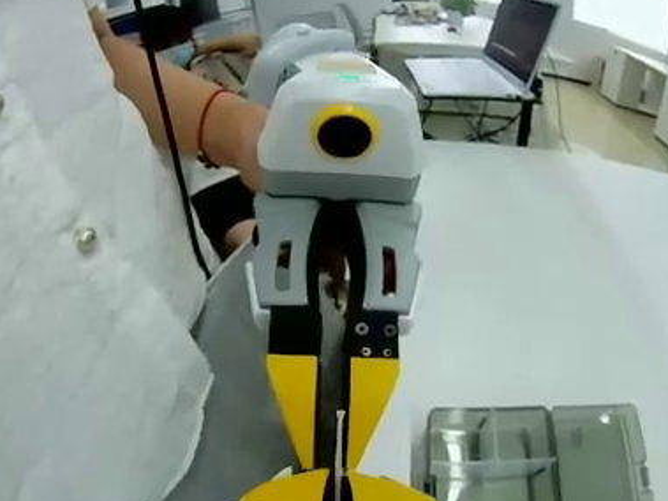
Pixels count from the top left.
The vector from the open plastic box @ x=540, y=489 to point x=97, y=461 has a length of 35 centimeters.
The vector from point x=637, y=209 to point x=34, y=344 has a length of 88 centimeters.
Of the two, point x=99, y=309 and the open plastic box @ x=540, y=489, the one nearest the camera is point x=99, y=309.
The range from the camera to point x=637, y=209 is 57 centimeters.
